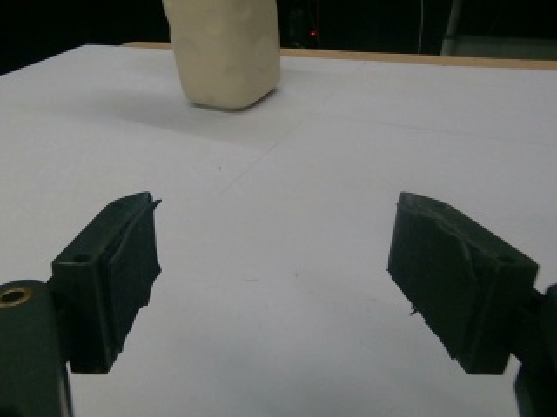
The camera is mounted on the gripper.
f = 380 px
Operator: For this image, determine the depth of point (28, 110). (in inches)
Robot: Approximately 15.8in.
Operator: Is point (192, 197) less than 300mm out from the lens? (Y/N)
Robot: Y
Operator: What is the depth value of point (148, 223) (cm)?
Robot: Roughly 9.1cm from the viewpoint.
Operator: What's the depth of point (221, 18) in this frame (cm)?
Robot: Close to 29.4cm.
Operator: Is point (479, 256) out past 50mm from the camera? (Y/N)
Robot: Y
